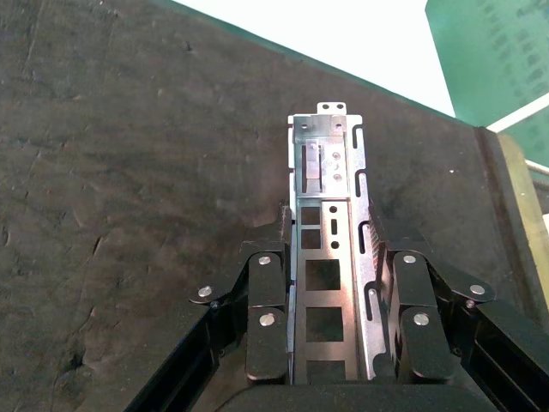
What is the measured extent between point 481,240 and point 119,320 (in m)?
0.252

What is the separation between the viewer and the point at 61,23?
0.163 m

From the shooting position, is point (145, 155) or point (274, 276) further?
point (145, 155)

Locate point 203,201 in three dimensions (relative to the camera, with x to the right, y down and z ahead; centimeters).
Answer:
(-3.1, -0.2, 16.7)

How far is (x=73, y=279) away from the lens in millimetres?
132

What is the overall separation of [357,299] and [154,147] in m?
0.105

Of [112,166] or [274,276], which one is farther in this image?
[112,166]

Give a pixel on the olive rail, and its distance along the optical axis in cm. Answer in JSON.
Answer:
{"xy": [533, 250], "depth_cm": 29.7}

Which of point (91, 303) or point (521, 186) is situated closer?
point (91, 303)

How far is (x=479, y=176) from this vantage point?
29.9cm

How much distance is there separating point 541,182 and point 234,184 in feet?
4.983

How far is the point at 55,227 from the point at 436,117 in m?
0.275

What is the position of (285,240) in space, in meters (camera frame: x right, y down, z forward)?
(0.004, 0.012, 0.134)

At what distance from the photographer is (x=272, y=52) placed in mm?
223

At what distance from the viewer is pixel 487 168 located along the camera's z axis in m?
0.308

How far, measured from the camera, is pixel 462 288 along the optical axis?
105mm

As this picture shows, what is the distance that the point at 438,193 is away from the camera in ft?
0.864

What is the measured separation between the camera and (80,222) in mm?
140
